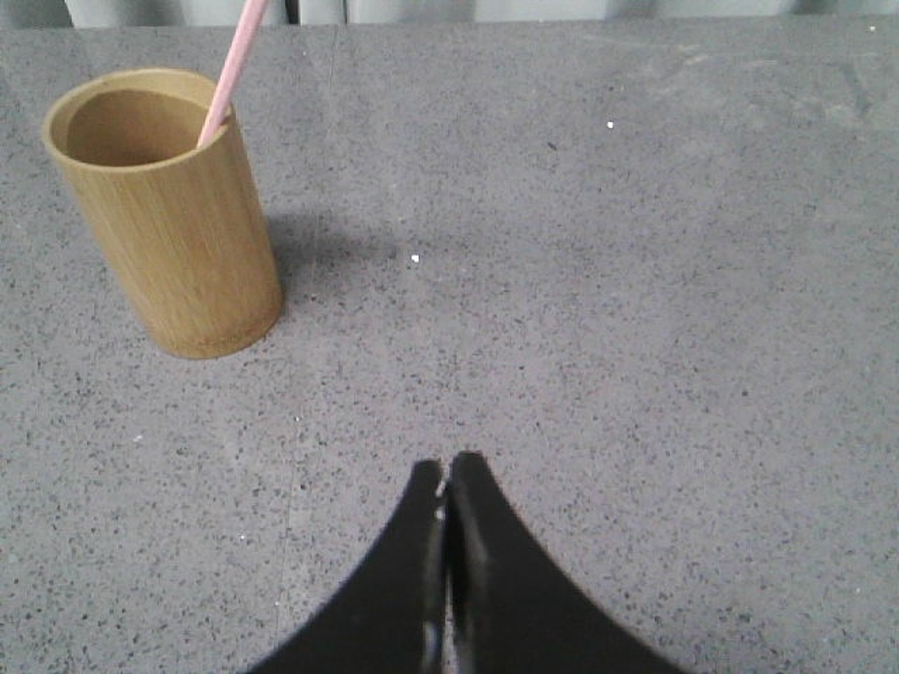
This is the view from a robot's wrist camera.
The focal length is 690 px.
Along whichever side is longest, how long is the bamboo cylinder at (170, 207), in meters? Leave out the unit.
0.148

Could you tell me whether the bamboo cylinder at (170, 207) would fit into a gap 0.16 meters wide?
yes

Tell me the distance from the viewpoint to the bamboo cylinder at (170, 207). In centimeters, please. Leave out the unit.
29.8

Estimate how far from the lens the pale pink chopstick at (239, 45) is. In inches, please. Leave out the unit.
10.8

